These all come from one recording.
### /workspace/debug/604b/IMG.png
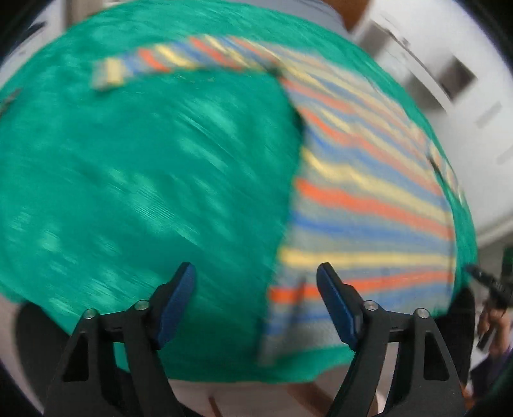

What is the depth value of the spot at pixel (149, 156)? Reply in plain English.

I'd estimate 5.0 inches.

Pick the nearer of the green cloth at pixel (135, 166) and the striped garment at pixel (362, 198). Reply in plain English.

The green cloth sits closer.

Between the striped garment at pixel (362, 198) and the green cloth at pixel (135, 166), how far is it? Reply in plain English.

Close to 7.6 inches.

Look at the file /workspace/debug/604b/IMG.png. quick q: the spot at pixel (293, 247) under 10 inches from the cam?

yes

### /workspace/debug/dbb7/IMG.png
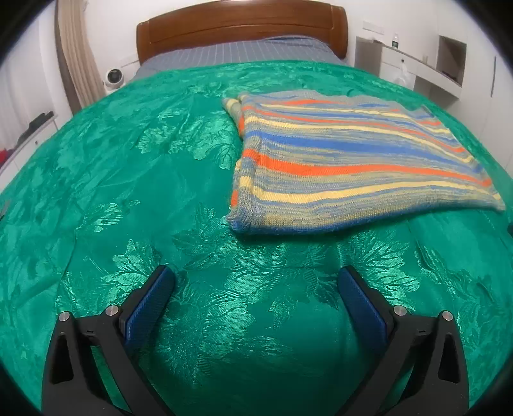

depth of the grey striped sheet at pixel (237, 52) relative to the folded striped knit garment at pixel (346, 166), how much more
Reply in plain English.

33.6 inches more distance.

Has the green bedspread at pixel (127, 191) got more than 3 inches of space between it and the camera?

yes

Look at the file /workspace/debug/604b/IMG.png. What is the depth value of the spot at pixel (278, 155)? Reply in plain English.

Depth: 6.3 inches.

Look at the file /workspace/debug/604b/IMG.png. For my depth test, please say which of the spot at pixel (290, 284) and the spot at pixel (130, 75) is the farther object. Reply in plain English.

The spot at pixel (130, 75) lies farther out.

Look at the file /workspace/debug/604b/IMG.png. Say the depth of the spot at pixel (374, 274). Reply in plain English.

I'd say 5.7 inches.

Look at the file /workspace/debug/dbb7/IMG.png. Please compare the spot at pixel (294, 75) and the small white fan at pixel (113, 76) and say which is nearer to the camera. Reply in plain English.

The closer one is the spot at pixel (294, 75).

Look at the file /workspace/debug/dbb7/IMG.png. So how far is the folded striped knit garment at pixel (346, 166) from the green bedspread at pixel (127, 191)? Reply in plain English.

6.4 inches or so.

